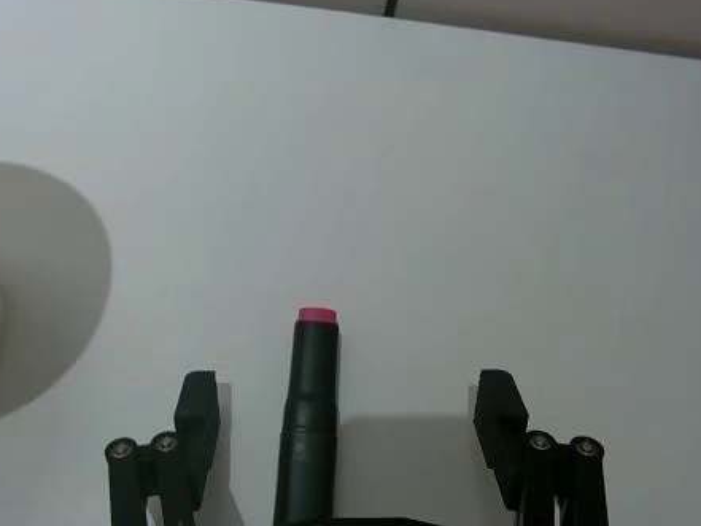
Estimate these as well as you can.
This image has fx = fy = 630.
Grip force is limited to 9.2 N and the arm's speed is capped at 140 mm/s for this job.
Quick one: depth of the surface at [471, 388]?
About 7.8 inches.

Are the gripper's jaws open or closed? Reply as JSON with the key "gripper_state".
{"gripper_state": "open"}

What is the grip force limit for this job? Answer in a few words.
9.2 N

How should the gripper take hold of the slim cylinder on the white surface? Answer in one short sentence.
Centre the jaws on it and close them gently around its sides.

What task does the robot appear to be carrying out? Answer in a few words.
Picking up a dark pen-like object

